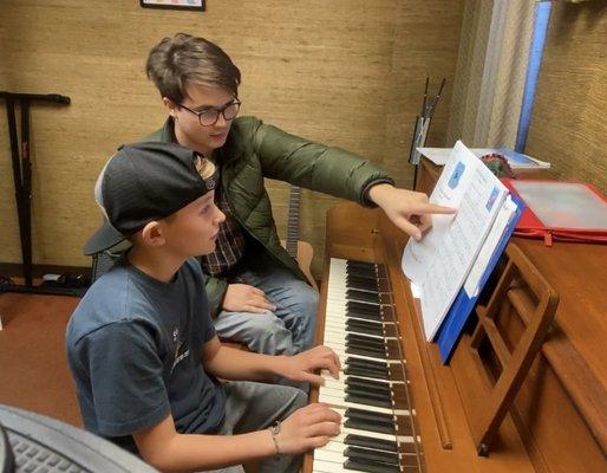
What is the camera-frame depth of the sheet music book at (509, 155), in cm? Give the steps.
Edge pixels: (420, 156), (547, 162)
Actual size across the view: about 37.6 cm
Size in pixels = sqrt((547 - 420)^2 + (162 - 156)^2) = 127 px
Focal length: about 540 px
Distance from the camera = focal length * actual size / size in pixels = 540 * 37.6 / 127 = 159.9 cm
